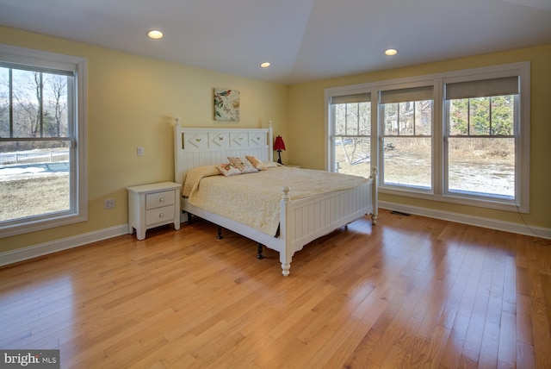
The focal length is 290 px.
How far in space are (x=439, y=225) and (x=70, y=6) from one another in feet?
16.3

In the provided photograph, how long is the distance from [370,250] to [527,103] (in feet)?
8.82

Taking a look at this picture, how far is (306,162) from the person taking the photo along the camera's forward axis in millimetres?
5949

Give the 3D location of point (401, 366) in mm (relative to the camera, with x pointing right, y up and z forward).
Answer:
(699, -1009, 1595)

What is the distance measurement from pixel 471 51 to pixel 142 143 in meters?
4.50

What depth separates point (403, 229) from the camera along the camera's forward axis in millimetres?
3887

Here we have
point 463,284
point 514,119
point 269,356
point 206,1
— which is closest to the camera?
point 269,356

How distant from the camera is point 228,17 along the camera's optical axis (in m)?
3.24

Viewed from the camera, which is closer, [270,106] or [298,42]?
[298,42]

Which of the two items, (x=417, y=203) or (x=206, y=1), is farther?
(x=417, y=203)

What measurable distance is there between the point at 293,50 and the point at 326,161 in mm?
2132

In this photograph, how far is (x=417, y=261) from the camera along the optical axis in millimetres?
2908

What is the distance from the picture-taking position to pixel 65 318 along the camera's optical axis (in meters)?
2.04

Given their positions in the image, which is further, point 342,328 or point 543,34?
point 543,34

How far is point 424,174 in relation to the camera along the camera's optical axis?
4.56m

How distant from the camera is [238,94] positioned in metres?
5.02

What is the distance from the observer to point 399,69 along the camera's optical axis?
14.9 ft

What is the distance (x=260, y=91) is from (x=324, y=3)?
236 cm

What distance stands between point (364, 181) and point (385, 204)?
133 cm

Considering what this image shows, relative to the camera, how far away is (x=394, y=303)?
219 cm

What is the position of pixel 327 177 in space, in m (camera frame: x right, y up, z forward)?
(0.71, 0.10, 3.95)

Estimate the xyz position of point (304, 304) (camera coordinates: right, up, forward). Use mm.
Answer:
(221, -919, 2201)

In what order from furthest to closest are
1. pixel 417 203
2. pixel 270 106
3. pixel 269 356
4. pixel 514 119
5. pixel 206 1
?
1. pixel 270 106
2. pixel 417 203
3. pixel 514 119
4. pixel 206 1
5. pixel 269 356
